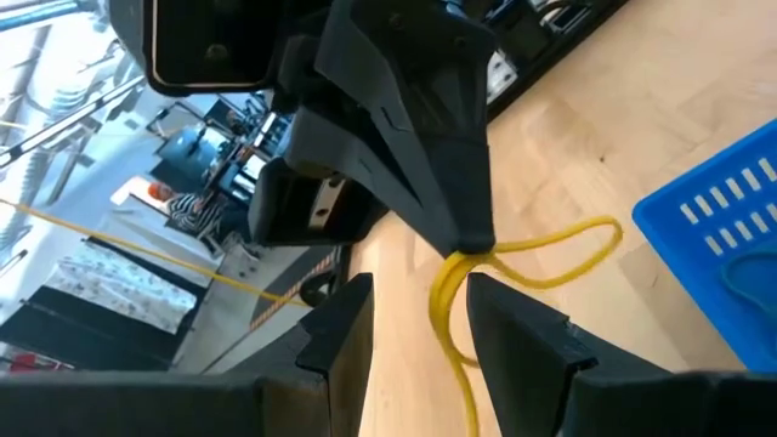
The blue basket near (705, 219) is located 6.6 inches from the end effector's fingertips.
